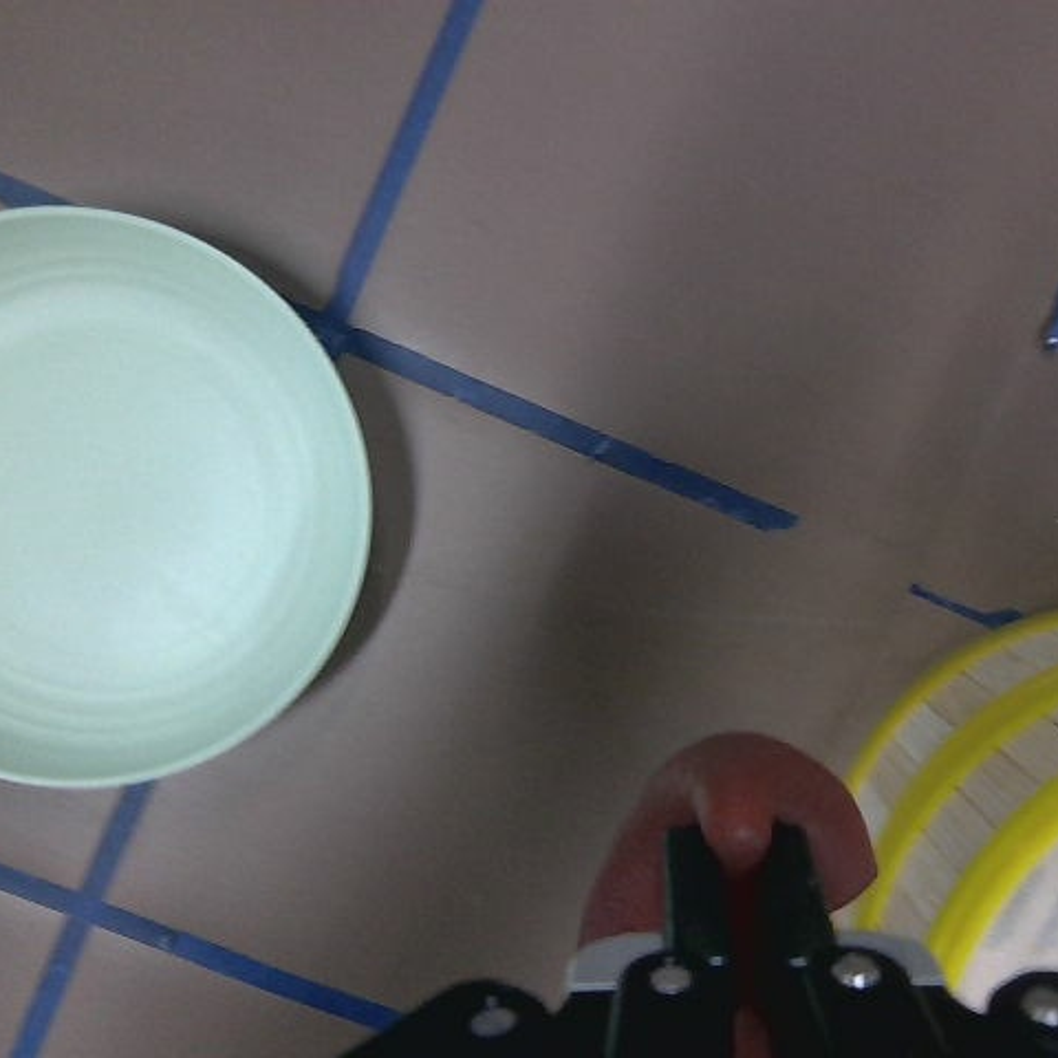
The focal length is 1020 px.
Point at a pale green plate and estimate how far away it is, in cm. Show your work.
Position in the image: (155, 468)
Endpoints: (156, 225), (156, 774)
Size in pixels = 774 - 225 = 549 px
Real size ~ 18.6 cm
Distance from the camera = focal length * real size / size in pixels = 1020 * 18.6 / 549 = 34.6 cm
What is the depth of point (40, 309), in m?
0.350
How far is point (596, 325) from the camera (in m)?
0.373
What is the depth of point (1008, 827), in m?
0.281
